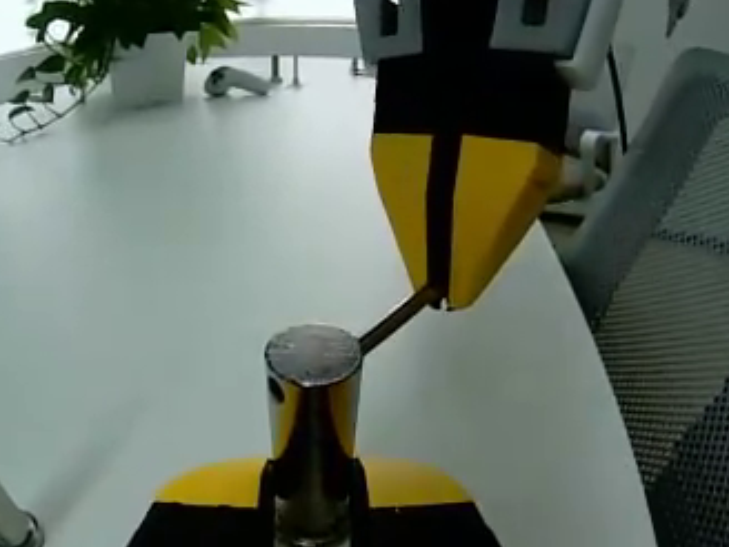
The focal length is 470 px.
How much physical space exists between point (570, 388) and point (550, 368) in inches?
0.54

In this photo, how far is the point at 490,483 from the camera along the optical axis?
0.450 feet

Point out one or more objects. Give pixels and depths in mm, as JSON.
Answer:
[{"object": "cotter pin", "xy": [398, 319], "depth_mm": 117}]

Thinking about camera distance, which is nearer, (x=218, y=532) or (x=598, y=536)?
(x=218, y=532)

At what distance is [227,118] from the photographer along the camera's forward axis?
1.986ft

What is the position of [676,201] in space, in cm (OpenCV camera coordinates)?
(17.3, -3.6, 21.4)

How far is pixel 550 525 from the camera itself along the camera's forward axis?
122 millimetres

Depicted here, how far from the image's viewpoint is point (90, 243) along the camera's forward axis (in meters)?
0.260

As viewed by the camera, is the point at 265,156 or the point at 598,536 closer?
the point at 598,536

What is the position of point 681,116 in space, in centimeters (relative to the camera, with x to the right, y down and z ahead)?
(18.5, -8.5, 21.3)

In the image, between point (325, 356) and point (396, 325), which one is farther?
point (396, 325)

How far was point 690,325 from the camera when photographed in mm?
182

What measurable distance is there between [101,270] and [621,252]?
0.975ft

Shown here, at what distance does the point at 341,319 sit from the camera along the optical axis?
0.699 ft

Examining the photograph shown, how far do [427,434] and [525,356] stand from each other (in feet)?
0.212

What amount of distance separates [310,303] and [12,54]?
3.596 metres

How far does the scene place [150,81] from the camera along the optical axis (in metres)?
0.667

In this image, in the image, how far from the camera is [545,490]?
0.134 meters
